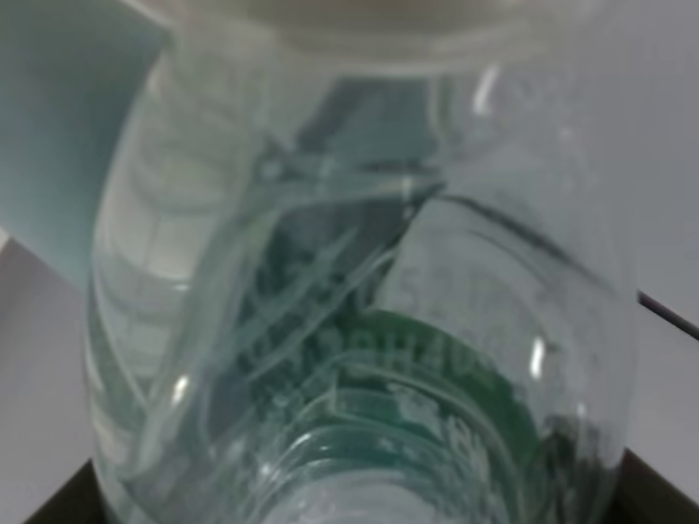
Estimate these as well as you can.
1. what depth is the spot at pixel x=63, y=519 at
9.7 cm
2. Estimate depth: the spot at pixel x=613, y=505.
11.3 cm
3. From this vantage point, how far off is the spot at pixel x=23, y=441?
38.9 cm
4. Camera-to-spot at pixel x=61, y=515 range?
9.7 cm
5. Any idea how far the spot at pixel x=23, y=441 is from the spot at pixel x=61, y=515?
32.0 cm
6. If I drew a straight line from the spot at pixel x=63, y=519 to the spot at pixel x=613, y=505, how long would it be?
7.2 cm
